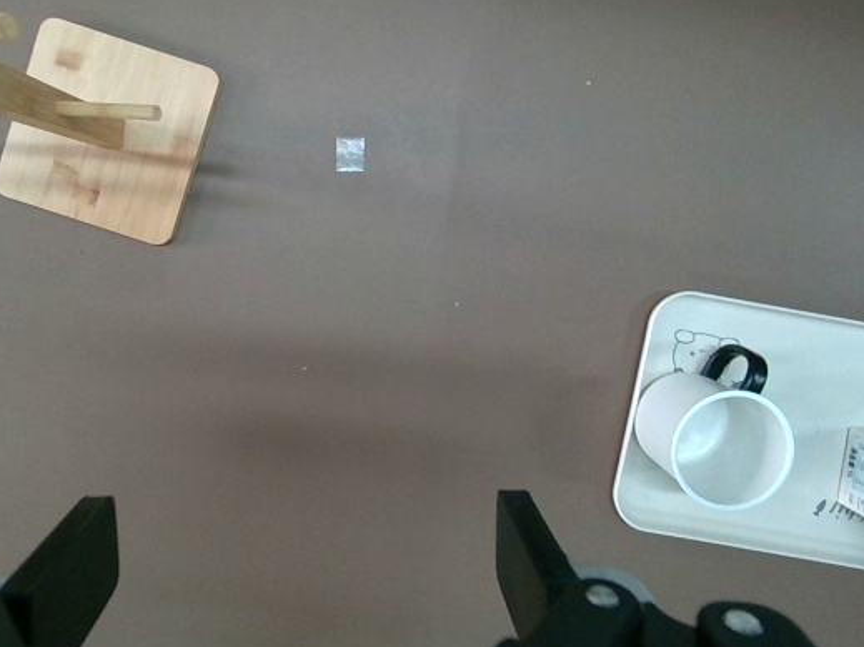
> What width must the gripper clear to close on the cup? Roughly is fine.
95 mm
